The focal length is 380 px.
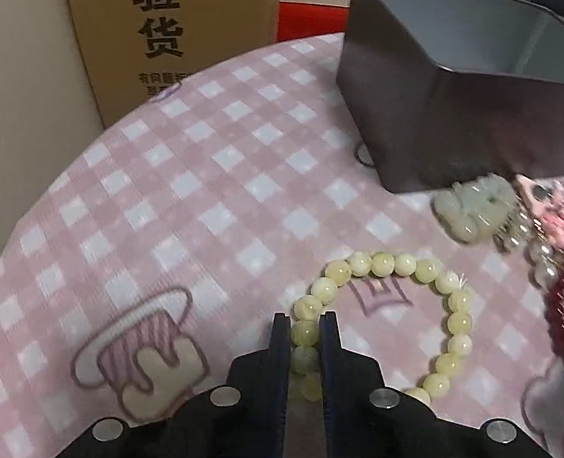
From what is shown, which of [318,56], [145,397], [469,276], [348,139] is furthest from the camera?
[318,56]

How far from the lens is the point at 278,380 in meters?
0.088

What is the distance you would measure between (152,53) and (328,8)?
563 millimetres

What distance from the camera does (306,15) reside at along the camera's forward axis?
3.359ft

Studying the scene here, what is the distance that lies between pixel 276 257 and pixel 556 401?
134 millimetres

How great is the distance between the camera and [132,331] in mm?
130

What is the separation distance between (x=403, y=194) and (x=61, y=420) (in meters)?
0.171

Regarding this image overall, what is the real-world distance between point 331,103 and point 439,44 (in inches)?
3.33

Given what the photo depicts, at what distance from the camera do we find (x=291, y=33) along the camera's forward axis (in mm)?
1081

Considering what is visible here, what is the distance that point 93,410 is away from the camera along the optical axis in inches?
4.40

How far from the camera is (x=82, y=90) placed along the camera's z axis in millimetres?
833

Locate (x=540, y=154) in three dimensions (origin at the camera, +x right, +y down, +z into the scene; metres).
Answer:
(0.131, -0.038, 0.160)

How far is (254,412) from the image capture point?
0.258ft

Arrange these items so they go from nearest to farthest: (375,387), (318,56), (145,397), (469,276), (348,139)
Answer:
(375,387)
(145,397)
(469,276)
(348,139)
(318,56)

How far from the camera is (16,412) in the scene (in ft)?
0.349

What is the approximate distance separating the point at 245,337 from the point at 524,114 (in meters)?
0.145

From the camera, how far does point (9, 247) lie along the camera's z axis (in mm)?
145

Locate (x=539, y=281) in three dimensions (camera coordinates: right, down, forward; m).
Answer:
(0.117, 0.024, 0.145)

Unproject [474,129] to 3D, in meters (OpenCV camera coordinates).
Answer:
(0.078, -0.041, 0.138)

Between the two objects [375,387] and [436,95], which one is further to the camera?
[436,95]

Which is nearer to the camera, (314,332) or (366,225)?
(314,332)

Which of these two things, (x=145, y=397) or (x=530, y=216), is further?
(x=530, y=216)

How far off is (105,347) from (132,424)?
0.030 meters
